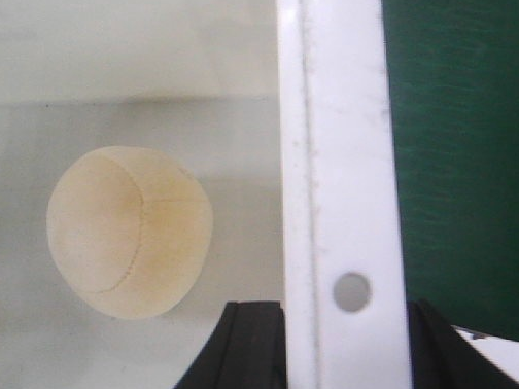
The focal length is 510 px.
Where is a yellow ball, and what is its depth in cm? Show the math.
Location: (130, 217)
Opposite edges: (58, 183), (197, 276)
Size in the image = sqrt((197 - 58)^2 + (276 - 183)^2) = 167 px
True size ≈ 8.3 cm
Depth = focal length * true size / size in the image = 510 * 8.3 / 167 = 25.3 cm
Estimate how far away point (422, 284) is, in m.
0.342
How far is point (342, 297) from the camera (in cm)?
8.2
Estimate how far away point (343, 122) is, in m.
0.091
